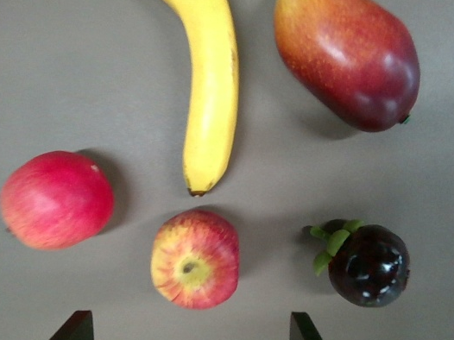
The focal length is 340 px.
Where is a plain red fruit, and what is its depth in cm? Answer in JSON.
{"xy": [57, 199], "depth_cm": 22.9}
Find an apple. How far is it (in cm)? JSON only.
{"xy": [195, 251], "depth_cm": 23.7}
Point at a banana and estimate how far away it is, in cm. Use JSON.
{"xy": [203, 12], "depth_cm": 22.6}
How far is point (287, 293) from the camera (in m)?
0.298
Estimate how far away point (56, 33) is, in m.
0.272
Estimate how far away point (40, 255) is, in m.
0.314
